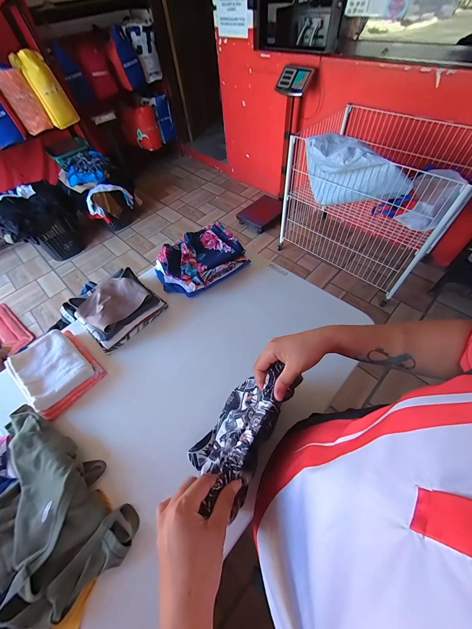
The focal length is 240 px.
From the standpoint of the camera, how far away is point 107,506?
1.647 feet

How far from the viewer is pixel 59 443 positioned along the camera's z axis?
533 mm

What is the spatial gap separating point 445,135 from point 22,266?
3106 millimetres

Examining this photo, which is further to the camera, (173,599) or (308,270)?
(308,270)

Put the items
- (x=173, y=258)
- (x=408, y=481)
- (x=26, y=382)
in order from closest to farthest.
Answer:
(x=408, y=481)
(x=26, y=382)
(x=173, y=258)

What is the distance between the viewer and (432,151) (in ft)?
4.45

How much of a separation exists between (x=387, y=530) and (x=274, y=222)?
199.4cm

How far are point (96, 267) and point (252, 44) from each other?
6.659 ft

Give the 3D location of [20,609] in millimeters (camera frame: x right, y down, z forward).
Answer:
(-350, 480, 390)

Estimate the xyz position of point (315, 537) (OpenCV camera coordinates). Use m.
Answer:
(0.070, 0.197, 0.212)

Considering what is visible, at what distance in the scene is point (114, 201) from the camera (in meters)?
2.06

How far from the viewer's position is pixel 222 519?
265 mm

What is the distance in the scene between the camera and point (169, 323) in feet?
2.76

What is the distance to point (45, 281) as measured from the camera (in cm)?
196.3

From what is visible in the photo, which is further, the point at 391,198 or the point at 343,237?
the point at 343,237

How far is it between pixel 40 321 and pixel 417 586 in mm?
2219

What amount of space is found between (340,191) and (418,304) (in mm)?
923

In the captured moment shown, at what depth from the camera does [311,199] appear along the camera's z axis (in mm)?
1585

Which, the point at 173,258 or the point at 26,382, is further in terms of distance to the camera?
the point at 173,258

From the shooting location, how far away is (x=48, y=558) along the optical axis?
43.2 centimetres

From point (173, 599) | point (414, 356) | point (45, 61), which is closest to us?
point (173, 599)

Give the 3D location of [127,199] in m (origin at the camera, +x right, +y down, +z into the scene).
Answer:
(-0.974, -1.031, 2.159)

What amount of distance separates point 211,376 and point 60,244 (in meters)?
2.00
